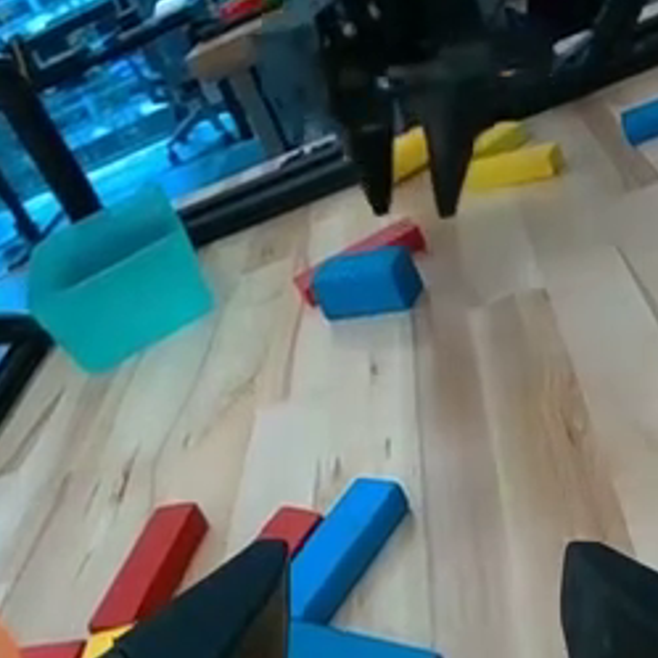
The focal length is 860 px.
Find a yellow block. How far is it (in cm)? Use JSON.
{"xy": [524, 165], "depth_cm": 60.4}
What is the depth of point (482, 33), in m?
0.408
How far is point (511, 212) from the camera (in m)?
0.576
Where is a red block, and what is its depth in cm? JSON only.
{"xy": [149, 580], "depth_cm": 38.3}
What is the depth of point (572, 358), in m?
0.410
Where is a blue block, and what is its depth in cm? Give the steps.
Pixel: (331, 561)
Endpoints: (315, 529), (366, 567)
Size in the image = √((366 - 315)² + (567 - 529)²) = 64 px
Actual size ≈ 2.7 cm
Depth = focal length · actual size / size in the image = 860 · 2.7 / 64 = 36.3 cm
